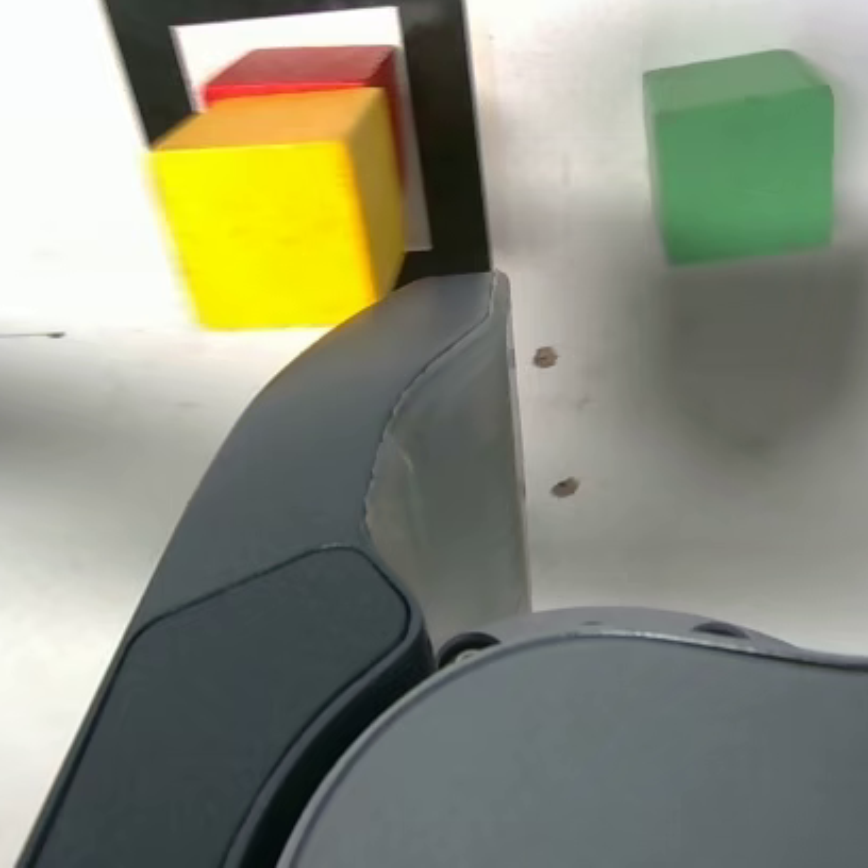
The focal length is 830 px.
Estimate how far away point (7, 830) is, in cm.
45.6
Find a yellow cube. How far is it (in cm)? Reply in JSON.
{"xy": [279, 203], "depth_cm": 16.3}
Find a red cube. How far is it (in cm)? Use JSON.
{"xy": [307, 67], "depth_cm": 20.5}
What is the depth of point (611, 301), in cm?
26.0
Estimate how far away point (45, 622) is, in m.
0.36
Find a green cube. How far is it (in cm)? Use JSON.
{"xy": [743, 158], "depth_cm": 19.5}
